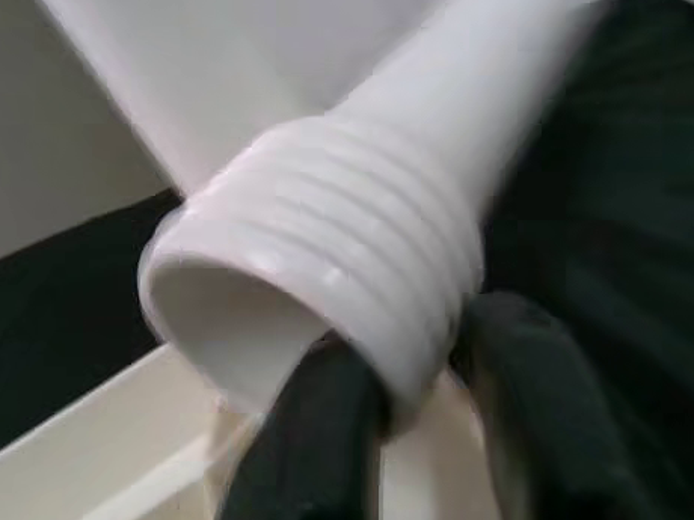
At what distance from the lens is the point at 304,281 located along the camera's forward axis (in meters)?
0.074

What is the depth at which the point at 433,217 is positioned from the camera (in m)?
0.086

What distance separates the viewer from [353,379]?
0.070 m

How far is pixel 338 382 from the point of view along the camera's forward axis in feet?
0.227

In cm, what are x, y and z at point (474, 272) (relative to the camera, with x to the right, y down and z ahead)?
(1.9, 0.2, 9.2)

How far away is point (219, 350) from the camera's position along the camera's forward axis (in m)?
0.100

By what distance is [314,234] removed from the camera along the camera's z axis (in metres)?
0.078

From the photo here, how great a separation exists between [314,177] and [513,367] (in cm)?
3.7

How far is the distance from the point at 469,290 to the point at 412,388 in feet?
0.064

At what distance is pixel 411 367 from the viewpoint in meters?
0.078

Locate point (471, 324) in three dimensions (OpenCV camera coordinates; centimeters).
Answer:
(1.6, 0.9, 8.0)

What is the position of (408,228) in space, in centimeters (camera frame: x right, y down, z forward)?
(0.8, -0.4, 8.2)

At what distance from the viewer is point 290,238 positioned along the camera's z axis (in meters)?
0.077

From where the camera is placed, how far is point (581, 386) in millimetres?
66

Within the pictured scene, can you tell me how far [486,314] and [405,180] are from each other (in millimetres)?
22
